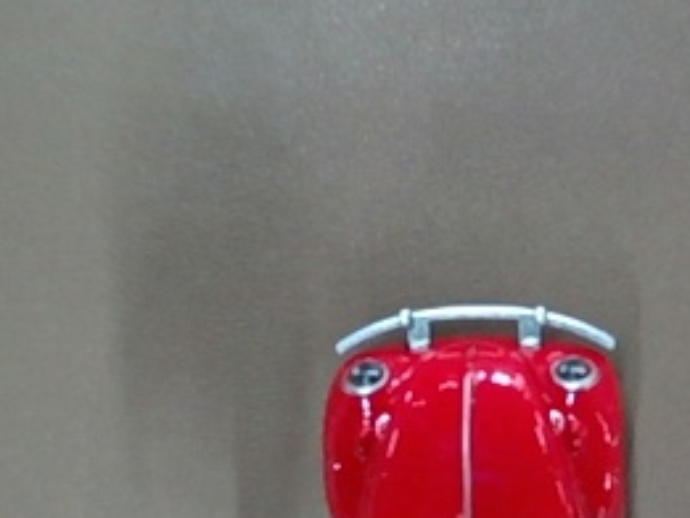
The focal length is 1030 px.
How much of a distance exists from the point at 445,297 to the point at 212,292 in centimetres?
3.8

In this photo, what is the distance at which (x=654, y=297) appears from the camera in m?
0.159

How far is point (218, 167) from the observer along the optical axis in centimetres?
17.1

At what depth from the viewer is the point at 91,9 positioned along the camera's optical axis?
0.174 meters

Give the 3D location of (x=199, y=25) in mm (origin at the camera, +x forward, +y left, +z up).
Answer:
(171, 22, 36)

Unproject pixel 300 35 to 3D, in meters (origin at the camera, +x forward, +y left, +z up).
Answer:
(0.168, 0.006, 0.035)

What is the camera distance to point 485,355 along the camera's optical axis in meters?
0.152

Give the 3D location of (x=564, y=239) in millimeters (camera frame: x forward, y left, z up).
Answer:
(161, -35, 3)

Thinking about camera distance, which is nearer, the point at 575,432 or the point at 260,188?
the point at 575,432

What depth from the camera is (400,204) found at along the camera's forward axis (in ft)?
0.545

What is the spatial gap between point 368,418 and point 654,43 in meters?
0.073

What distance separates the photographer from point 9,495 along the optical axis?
7.12 inches

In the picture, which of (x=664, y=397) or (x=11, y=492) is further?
(x=11, y=492)

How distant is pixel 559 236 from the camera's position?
161 millimetres

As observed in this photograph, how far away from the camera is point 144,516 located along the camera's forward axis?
0.177m

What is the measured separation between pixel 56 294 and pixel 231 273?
0.094ft

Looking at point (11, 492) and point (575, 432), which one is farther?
point (11, 492)

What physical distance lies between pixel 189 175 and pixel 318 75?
2.6 centimetres

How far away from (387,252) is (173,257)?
0.113 feet

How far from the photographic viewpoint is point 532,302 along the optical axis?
0.534 feet
